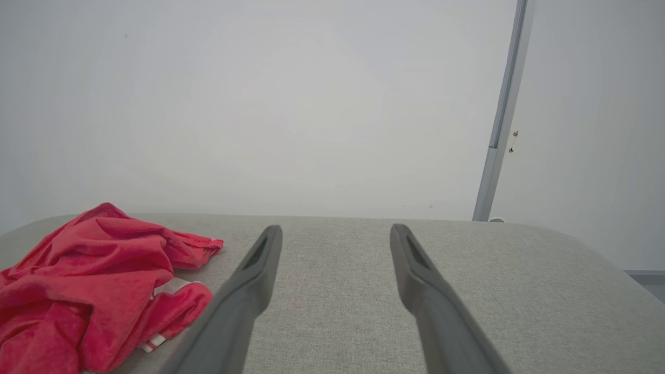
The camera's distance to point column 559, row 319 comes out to 28 cm.
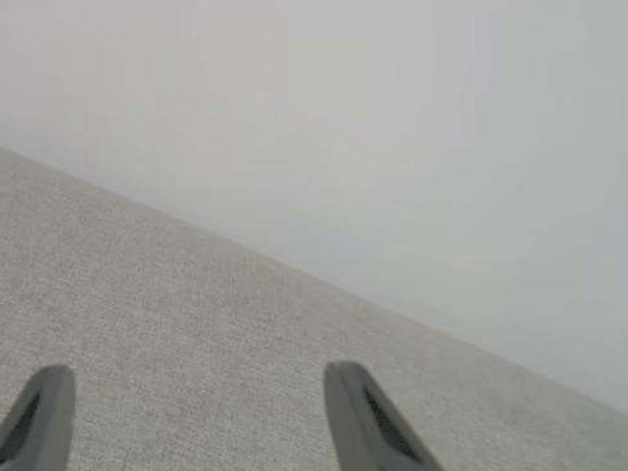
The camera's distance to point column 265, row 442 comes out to 28 cm.
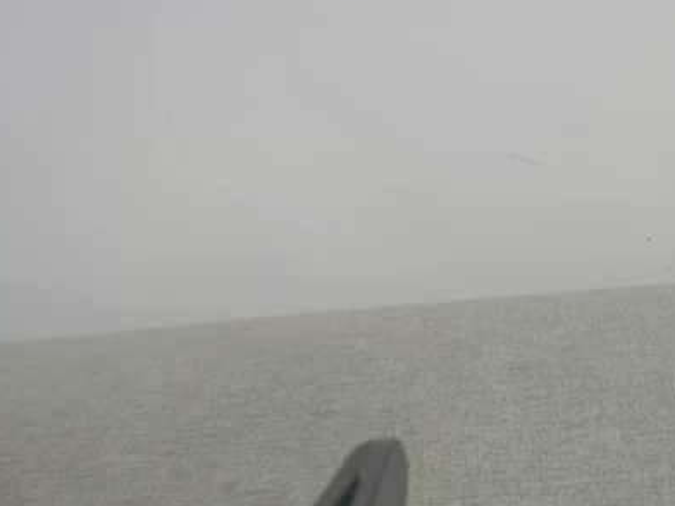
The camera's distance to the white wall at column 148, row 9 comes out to 54 cm.
